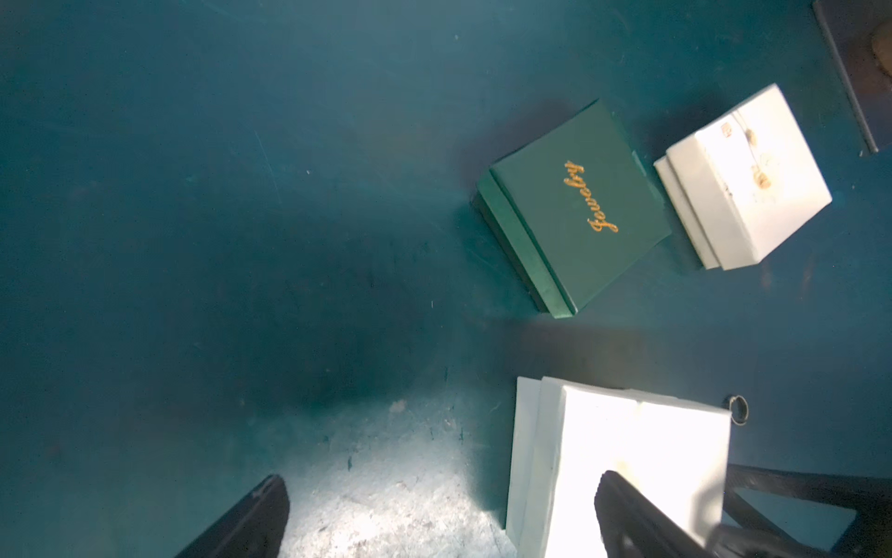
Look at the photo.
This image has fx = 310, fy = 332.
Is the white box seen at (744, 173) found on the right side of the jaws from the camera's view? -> yep
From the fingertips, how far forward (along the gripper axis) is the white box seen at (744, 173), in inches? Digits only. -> 5.7
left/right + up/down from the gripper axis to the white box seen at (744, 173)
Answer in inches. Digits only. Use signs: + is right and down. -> [7.5, -2.5]
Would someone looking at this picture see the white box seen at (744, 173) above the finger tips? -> yep
